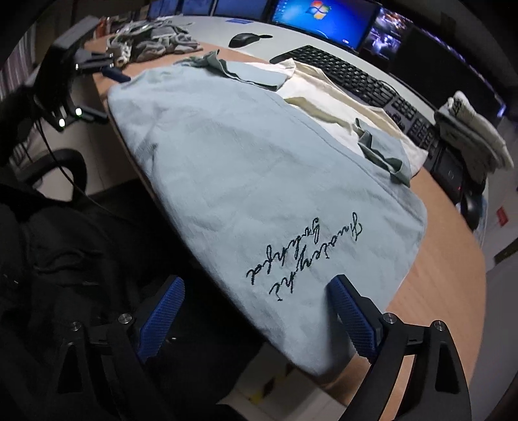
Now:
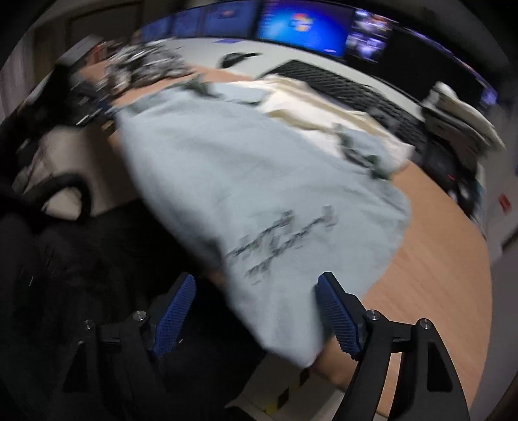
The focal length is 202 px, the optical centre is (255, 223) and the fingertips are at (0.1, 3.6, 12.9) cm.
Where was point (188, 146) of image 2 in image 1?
[202, 129]
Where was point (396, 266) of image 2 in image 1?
[410, 278]
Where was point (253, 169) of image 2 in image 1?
[276, 162]
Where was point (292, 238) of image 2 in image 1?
[322, 245]
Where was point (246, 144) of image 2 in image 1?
[268, 133]
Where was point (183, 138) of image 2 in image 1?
[196, 119]
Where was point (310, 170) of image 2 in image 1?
[335, 169]
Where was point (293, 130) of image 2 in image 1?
[315, 121]
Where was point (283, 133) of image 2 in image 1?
[306, 124]
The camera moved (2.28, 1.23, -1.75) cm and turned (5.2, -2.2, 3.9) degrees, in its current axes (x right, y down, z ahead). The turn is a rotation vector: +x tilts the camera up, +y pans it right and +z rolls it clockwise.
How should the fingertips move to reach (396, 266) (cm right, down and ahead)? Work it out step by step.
Match in image 1: (410, 278)
Lens distortion: too large to triangulate
Depth ≈ 14.2 cm
Right of the camera ≈ 12.4 cm
Down from the camera ≈ 3.8 cm
From the fingertips = (right, down, depth) − fingertips = (12.4, 3.8, 14.2) − (0.1, 3.6, 12.9) = (12.3, 0.2, 1.3) cm
Between the fingers? no
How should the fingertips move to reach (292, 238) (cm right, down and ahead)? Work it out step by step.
Match in image 1: (322, 245)
Lens distortion: small
With the camera's turn undone = (322, 245) rotated by (-5.2, 2.2, -3.9) degrees = (334, 259)
Shift in x = 334 − 292 = 42 px
Pixels from centre = 334 − 255 = 79 px
Depth = (focal length × move right − pixels from centre × move ahead) / shift = (202 × 2.28 − 79 × (-1.75)) / 42 = (460.56 − (-138.25)) / 42 = 598.81 / 42 = 14.3 cm
Right of the camera = (x − centre x) × depth / focal length = (292 − 255) × 14.3 / 202 = 2.6 cm
Down from the camera = (y − centre y) × depth / focal length = (238 − 223) × 14.3 / 202 = 1.1 cm
From the fingertips = (right, down, depth) − fingertips = (2.6, 1.1, 14.3) − (0.1, 3.6, 12.9) = (2.5, -2.5, 1.4) cm
Between the fingers? no
